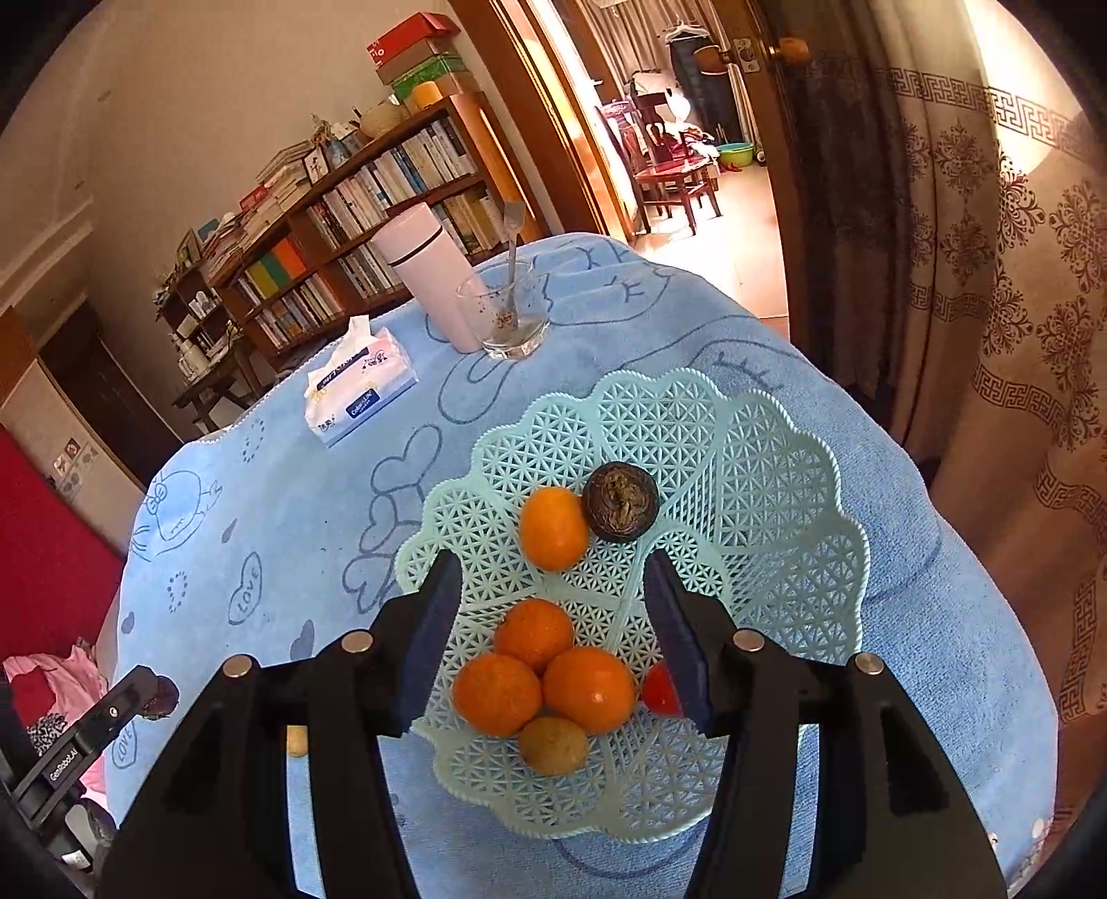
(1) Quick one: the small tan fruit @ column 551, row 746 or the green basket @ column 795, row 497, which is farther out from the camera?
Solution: The green basket, it's more distant.
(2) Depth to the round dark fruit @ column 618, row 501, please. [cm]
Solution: Around 20.6 centimetres.
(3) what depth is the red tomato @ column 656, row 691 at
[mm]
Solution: About 147 millimetres from the camera.
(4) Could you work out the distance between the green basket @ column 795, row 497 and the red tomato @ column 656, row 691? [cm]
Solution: It's about 9.9 centimetres.
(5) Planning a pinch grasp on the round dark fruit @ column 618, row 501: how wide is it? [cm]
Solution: It's about 4.0 centimetres across.
